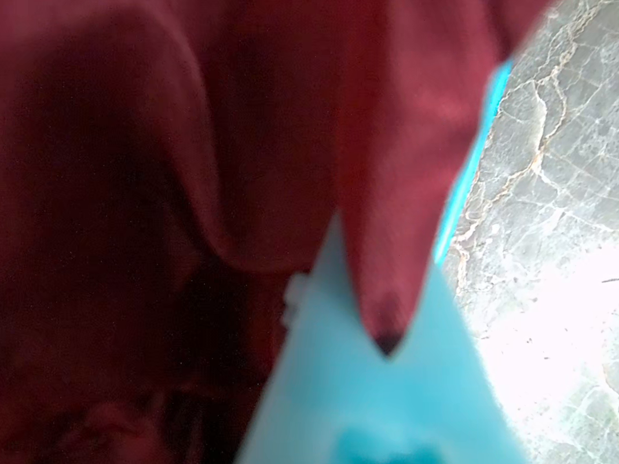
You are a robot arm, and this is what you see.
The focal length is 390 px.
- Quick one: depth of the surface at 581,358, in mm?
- About 187 millimeters from the camera.
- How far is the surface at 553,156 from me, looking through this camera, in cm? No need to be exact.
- 19 centimeters, roughly.
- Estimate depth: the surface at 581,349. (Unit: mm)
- Close to 187 millimeters.
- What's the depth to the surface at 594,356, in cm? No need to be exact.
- Somewhere near 19 centimeters.
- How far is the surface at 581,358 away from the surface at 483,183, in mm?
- It's about 84 millimeters.
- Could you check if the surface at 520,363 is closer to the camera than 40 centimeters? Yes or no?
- Yes
